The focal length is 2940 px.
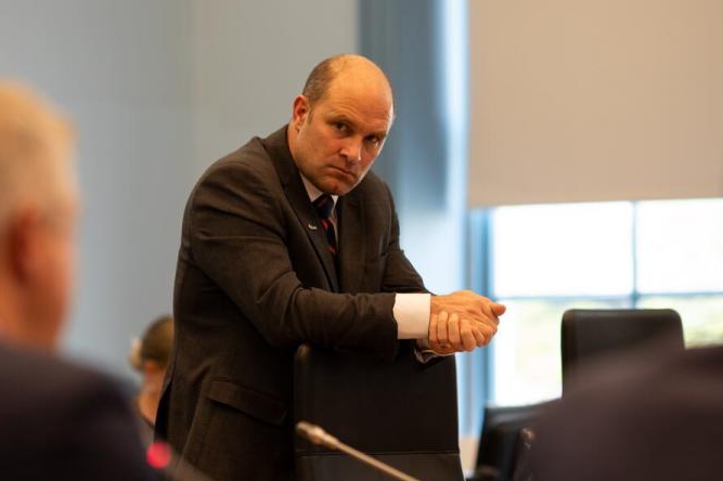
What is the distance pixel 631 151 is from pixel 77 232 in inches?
395

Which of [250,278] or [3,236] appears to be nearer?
[3,236]

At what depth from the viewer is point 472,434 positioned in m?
13.4

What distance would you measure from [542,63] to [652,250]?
0.98m

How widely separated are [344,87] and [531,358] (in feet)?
23.0

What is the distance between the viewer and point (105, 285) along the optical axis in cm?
1253

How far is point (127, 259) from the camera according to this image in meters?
12.8

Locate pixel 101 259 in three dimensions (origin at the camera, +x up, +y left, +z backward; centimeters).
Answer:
(-8, 111, -1251)

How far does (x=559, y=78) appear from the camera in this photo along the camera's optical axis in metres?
12.8

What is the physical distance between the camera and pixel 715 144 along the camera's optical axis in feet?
40.6

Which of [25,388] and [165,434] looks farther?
[165,434]

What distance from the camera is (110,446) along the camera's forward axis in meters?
2.28

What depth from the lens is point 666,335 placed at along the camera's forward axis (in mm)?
7171

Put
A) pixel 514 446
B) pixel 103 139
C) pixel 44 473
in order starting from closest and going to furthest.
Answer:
pixel 44 473
pixel 514 446
pixel 103 139

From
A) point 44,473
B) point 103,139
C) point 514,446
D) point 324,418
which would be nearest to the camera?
point 44,473

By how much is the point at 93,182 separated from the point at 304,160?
6181 millimetres

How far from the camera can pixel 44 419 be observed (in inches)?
87.1

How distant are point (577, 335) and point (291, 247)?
1.06m

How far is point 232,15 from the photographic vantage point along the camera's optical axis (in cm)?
1357

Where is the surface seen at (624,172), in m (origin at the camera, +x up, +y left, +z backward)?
(0.29, -1.13, -12.61)

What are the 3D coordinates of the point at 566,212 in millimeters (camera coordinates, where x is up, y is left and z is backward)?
(125, -924, -13237)

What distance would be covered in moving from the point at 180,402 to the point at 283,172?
59 cm

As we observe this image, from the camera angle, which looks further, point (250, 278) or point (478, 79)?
point (478, 79)
